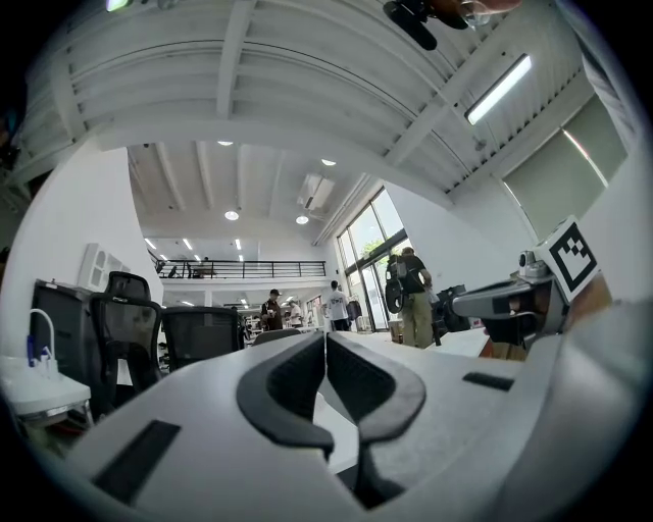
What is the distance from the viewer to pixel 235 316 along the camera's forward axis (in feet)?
2.82

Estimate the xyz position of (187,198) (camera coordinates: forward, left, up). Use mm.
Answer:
(4550, 5386, 2358)

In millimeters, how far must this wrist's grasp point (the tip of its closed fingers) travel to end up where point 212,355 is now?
1147

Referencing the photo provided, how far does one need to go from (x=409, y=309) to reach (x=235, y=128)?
2.94m

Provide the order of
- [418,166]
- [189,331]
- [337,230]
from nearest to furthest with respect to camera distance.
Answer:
[189,331] < [418,166] < [337,230]

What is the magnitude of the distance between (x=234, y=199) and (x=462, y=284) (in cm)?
759.5

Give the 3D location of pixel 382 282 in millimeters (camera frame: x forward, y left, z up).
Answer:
(5215, -1984, -856)

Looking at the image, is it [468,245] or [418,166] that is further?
[468,245]

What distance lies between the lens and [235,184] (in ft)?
16.03

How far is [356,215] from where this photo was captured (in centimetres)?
625.8

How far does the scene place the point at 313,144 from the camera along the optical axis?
52.49 inches

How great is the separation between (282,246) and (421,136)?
6580mm

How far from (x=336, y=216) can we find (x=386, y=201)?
2.15 metres

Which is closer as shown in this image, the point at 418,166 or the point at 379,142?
the point at 379,142

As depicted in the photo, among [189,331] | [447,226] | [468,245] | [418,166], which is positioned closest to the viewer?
[189,331]

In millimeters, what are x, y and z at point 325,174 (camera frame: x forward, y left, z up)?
(5266, -4, 3106)

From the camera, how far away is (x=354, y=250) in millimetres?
6473

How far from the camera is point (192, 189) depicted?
4325mm

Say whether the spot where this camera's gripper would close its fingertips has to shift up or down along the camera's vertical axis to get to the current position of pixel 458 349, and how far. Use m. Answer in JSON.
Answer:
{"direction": "down", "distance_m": 0.528}

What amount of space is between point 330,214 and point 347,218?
2.725 feet

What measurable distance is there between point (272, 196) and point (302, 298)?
4.88m

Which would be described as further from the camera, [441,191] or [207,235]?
[207,235]

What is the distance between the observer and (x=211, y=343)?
0.78 metres

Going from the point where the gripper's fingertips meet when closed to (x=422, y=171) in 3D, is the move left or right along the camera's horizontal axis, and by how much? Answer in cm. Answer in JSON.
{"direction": "right", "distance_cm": 166.8}

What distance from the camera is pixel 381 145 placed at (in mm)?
1682

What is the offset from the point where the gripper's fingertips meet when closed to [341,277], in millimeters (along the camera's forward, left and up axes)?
(6746, -685, -807)

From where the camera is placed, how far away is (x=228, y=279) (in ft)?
17.70
